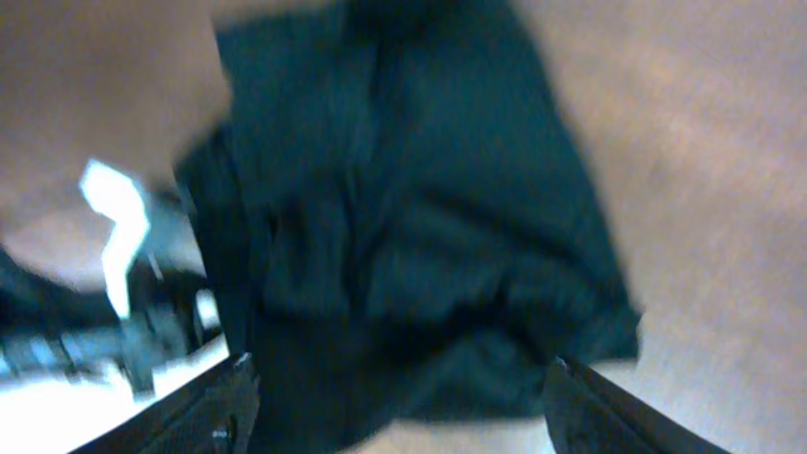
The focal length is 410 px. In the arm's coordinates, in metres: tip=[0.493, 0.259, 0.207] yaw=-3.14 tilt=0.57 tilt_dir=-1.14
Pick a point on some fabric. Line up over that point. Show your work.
Fabric: pixel (412, 265)
Spot straight below the gripper: (476, 298)
Gap right in the image ≈ -0.046 m
Gap up in the image ≈ 0.024 m
Image right, in the arm's axes = (cos(yaw), sin(yaw)) = (cos(-3.14), sin(-3.14)) = (-1.000, -0.002)
Image up, in the arm's axes = (-sin(yaw), cos(yaw)) = (0.002, -1.000)
Move = gap right × image right + gap up × image up = -0.046 × (-1.000, -0.002) + 0.024 × (0.002, -1.000) = (0.046, -0.024) m
Goal = tip + move = (0.493, 0.259) + (0.046, -0.024) = (0.539, 0.235) m
Length of the move = √(0.046² + (-0.024)²) = 0.052 m
Lined up before moving (within 0.02 m)? 0.052 ≥ 0.02, so no
